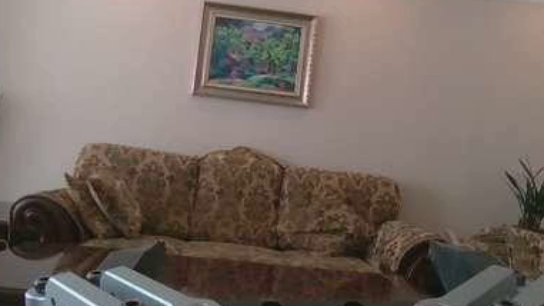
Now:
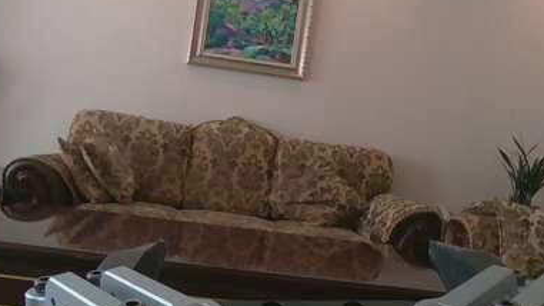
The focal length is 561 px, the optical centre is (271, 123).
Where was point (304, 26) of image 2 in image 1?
[307, 54]
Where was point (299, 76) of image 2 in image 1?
[303, 104]
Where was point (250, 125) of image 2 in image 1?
[256, 154]
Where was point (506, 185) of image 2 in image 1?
[514, 208]
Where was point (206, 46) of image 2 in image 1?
[210, 77]
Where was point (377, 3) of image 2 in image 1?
[379, 30]
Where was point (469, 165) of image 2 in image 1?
[476, 188]
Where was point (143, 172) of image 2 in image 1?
[150, 205]
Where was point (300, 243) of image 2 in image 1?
[309, 277]
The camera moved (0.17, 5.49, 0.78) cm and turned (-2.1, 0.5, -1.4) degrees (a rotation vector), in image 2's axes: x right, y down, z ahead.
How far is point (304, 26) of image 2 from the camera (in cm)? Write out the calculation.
In image 1: (307, 54)
Lens distortion: small
With the camera's turn undone = (307, 54) rotated by (2.1, -0.5, 1.4) degrees = (304, 34)
Shift in y = 34 − 26 = 8 px, too small to triangulate
Depth by eye ≈ 381.5 cm
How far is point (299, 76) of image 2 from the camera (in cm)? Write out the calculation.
In image 1: (303, 104)
Lens distortion: small
With the camera's turn undone = (303, 104) rotated by (2.1, -0.5, 1.4) degrees = (299, 84)
Shift in y = 84 − 76 = 8 px, too small to triangulate
Depth by eye ≈ 380.9 cm
